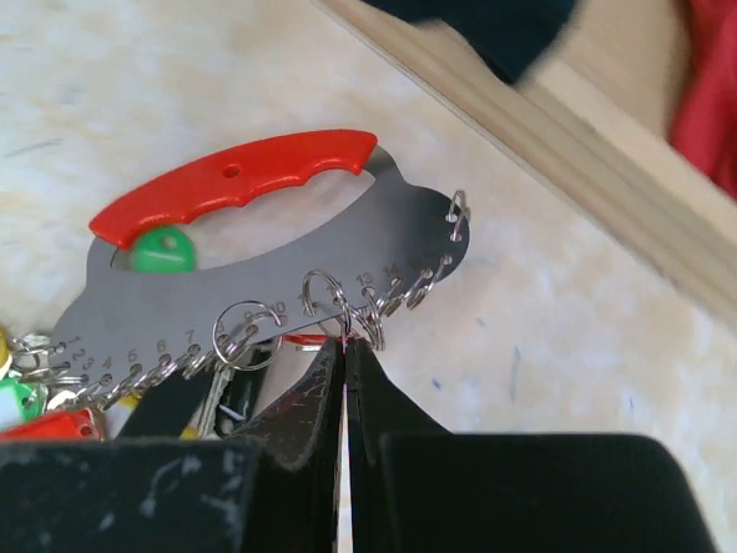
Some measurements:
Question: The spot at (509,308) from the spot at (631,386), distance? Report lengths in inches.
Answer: 3.0 inches

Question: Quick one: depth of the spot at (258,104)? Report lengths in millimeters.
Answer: 211 millimeters

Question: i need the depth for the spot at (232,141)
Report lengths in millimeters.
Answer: 208 millimeters

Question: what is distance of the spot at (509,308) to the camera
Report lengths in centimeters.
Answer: 23.2 centimeters

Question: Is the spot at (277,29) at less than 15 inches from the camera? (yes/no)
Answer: Yes

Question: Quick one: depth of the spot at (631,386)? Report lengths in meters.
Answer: 0.244 meters

